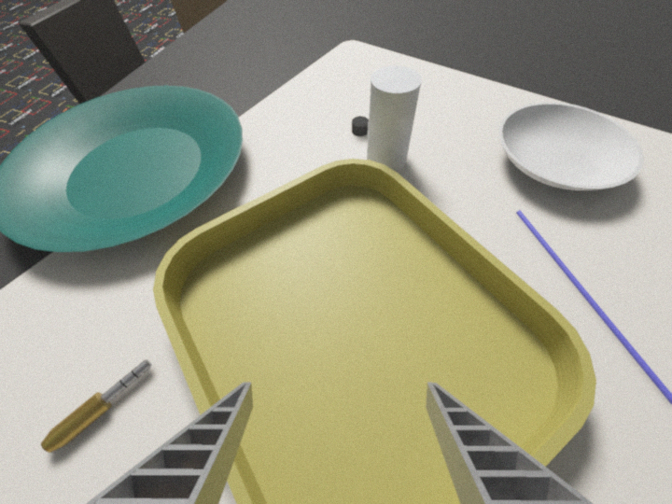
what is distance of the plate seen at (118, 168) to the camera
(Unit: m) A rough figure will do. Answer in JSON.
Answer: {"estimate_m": 0.31}
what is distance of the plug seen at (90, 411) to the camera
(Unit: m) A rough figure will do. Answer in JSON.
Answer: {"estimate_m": 0.18}
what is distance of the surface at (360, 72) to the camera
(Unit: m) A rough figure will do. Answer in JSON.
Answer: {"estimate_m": 0.39}
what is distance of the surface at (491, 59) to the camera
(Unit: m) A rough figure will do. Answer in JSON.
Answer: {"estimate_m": 0.40}
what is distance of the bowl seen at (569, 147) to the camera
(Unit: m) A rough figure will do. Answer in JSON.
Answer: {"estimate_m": 0.30}
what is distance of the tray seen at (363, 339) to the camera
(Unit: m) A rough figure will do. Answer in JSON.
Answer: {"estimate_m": 0.21}
